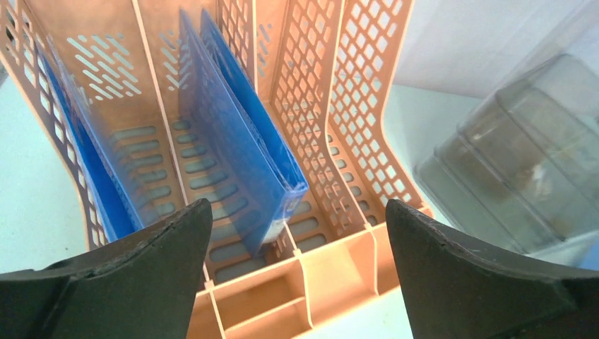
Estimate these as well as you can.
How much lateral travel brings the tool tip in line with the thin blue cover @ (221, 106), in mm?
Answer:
The arm's lateral step to align the jaws with the thin blue cover @ (221, 106) is 72 millimeters to the left.
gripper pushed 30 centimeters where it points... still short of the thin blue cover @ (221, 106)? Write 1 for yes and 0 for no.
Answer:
0
